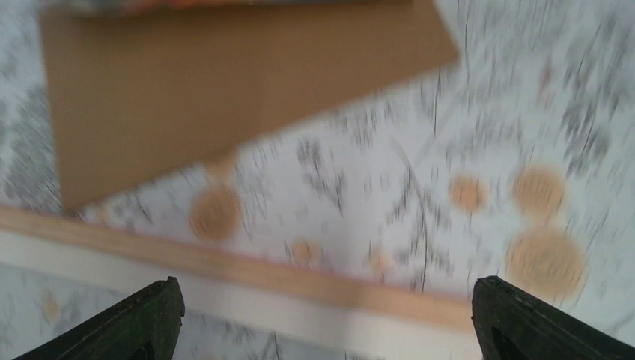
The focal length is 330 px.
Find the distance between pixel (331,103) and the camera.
Looks like 218 mm.

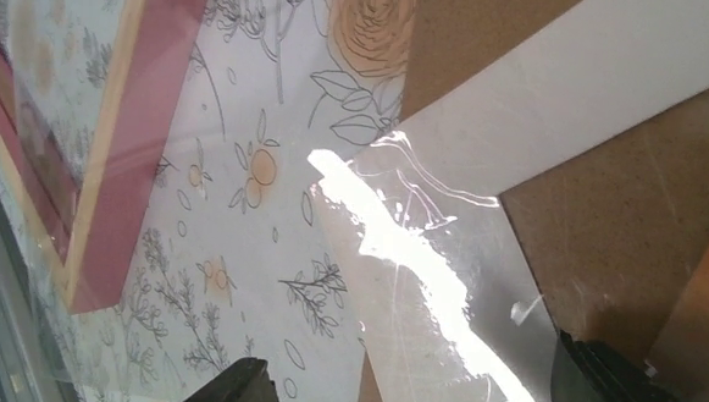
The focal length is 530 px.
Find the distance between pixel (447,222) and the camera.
Looks like 117 mm.

